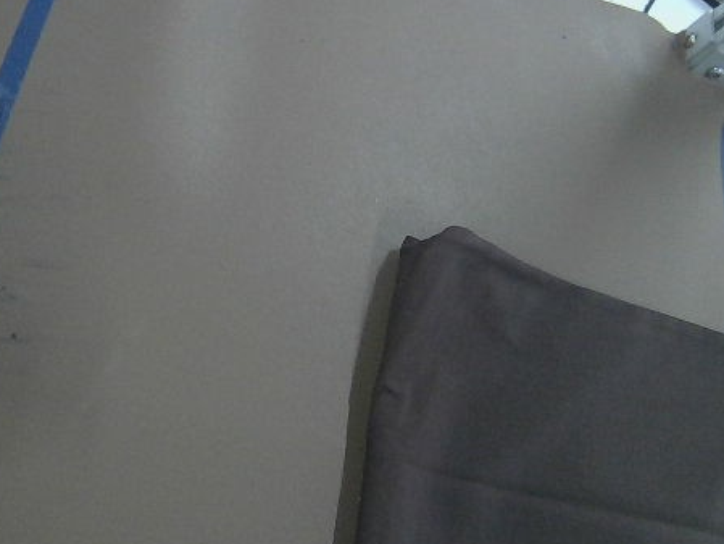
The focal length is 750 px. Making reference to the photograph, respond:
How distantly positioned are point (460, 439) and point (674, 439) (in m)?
0.12

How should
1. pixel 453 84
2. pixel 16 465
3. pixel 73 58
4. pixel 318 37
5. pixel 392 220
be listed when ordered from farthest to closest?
pixel 453 84
pixel 318 37
pixel 392 220
pixel 73 58
pixel 16 465

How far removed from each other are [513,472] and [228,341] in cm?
14.0

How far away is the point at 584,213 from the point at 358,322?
0.16m

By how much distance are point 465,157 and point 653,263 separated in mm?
123

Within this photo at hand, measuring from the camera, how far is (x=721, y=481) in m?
0.39

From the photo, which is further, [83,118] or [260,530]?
[83,118]

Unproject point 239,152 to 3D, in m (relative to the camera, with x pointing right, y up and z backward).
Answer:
(-0.056, 0.055, -0.343)

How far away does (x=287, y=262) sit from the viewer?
13.06 inches

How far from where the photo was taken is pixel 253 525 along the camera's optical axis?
283 millimetres

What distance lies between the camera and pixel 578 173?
0.43 m

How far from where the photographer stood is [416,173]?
1.248 ft

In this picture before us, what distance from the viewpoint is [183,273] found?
1.016 ft

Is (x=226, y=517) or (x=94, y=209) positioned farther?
(x=94, y=209)

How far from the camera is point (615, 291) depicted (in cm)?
40.4

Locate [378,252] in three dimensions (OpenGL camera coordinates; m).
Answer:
(0.007, 0.009, -0.353)

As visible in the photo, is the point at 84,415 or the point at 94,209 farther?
the point at 94,209

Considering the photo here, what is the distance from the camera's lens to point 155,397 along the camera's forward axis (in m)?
0.29

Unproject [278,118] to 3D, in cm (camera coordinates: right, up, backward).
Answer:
(-4.0, 7.3, -35.8)

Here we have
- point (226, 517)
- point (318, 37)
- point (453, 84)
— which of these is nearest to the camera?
point (226, 517)

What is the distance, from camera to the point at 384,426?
320mm

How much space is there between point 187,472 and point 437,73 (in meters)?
0.25

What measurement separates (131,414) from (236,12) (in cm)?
20.7
